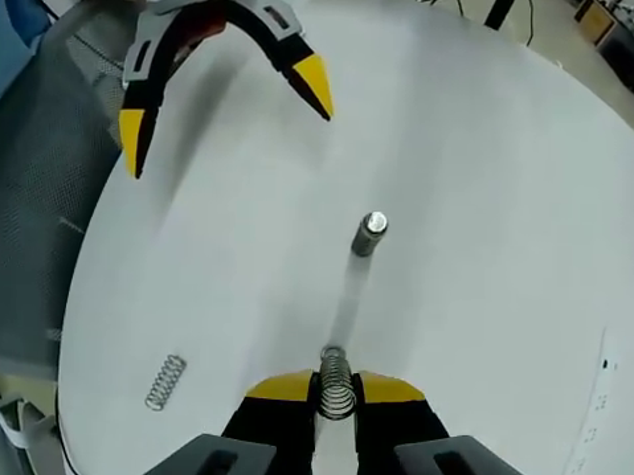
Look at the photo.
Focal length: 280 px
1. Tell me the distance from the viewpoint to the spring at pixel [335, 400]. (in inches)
3.9
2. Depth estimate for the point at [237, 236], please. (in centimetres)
20.9
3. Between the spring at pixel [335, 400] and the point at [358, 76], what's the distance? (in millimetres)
283
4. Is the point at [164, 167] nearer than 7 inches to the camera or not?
No.
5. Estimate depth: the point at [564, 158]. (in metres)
0.232
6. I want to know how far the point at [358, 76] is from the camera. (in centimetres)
25.6
